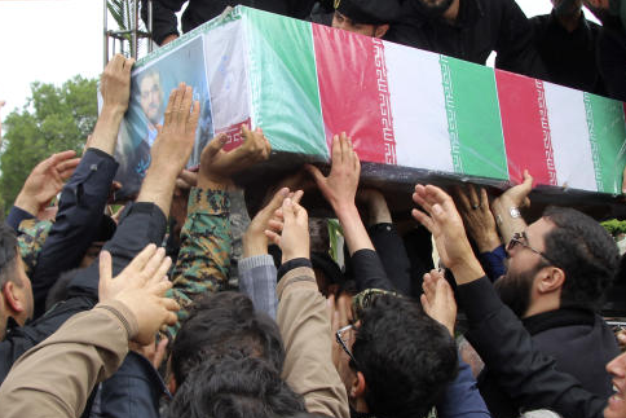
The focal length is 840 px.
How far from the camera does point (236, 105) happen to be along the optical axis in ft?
8.63

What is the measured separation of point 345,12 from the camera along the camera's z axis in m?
3.61

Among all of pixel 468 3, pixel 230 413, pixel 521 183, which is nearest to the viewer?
pixel 230 413

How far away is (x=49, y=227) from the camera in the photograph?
3026 millimetres

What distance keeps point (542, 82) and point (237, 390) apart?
2.45 meters

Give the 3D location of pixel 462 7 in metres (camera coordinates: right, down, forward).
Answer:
(0.70, -0.95, 3.94)

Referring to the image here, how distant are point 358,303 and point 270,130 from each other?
0.64 meters

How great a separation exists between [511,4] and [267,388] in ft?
10.5

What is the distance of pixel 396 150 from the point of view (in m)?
2.92

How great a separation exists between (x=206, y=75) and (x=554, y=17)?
2447mm

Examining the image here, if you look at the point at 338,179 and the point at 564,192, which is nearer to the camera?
the point at 338,179

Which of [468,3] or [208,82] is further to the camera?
[468,3]

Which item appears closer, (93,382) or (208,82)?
(93,382)

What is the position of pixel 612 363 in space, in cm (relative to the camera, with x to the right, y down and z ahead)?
(79, 40, 216)

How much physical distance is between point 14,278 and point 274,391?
3.14 ft

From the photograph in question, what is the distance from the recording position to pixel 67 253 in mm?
2720

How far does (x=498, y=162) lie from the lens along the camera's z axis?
321 centimetres

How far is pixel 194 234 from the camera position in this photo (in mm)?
2576

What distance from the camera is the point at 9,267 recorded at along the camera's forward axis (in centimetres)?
216

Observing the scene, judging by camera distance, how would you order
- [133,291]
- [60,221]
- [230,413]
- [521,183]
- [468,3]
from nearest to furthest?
[230,413] → [133,291] → [60,221] → [521,183] → [468,3]

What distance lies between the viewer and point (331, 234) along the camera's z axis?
5.50m

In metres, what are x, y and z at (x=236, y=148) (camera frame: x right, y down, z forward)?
(-0.23, -0.19, 2.57)

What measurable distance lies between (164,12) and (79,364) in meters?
2.92
